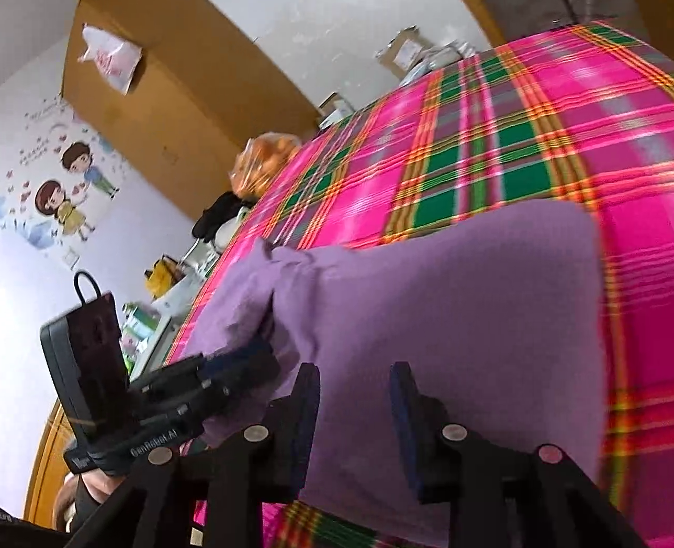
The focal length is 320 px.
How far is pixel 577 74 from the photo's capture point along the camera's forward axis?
0.735 feet

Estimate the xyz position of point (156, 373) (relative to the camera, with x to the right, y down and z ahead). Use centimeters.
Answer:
(-15.1, 8.0, 22.7)

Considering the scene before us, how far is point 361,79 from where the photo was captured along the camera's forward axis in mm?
1356

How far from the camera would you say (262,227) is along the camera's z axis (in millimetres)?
538

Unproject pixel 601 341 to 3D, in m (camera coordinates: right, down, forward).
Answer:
(0.107, 0.026, 0.095)

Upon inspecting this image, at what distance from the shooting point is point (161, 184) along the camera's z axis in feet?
5.32

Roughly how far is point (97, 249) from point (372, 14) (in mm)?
1792

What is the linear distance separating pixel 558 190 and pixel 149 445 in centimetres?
29.5

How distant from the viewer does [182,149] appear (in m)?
1.32

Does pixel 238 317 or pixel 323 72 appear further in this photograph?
pixel 323 72

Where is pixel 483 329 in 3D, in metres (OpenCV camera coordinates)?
(0.066, 0.025, 0.132)

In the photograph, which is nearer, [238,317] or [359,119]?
[238,317]

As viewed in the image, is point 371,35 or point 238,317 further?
point 371,35

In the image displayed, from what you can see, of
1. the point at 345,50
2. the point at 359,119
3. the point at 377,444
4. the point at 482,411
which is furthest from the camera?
the point at 345,50

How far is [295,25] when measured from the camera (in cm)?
119.4

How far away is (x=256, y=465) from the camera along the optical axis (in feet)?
0.23

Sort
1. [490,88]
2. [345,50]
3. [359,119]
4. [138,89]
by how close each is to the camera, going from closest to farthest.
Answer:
[490,88], [359,119], [138,89], [345,50]

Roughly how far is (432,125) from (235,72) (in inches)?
50.76

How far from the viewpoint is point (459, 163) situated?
26.2 cm

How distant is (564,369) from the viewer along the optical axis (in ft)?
0.32

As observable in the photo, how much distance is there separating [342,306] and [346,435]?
9.0cm

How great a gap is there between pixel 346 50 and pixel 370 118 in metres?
1.03

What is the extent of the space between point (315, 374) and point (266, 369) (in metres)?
0.10
